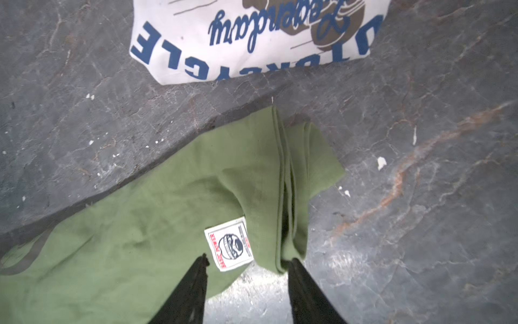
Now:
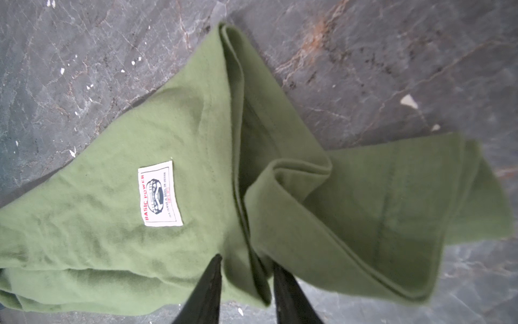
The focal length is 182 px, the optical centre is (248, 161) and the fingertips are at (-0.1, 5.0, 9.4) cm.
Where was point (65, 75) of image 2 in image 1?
[93, 146]
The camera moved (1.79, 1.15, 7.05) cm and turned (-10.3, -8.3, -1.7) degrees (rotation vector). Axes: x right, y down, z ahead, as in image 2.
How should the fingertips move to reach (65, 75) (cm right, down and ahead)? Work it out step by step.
In image 1: (93, 146)
Lens distortion: small
Without the rotation = (93, 146) rotated by (10.3, 8.3, 1.7) degrees = (131, 112)
Parallax in x = 131 − 65 = 66 px
Pixels from centre = 131 − 248 = -117 px
Depth = (focal length × move right − pixels from centre × move ahead) / parallax = (182 × 1.79 − (-117) × 7.05) / 66 = (325.78 − (-824.85)) / 66 = 1150.63 / 66 = 17.4 cm
Right of the camera ≈ -17.5 cm
Down from the camera ≈ -7.8 cm
From the fingertips = (right, down, depth) − fingertips = (-17.5, -7.8, 17.4) − (-0.1, 5.0, 9.4) = (-17.4, -12.8, 8.0) cm
Between the fingers? no
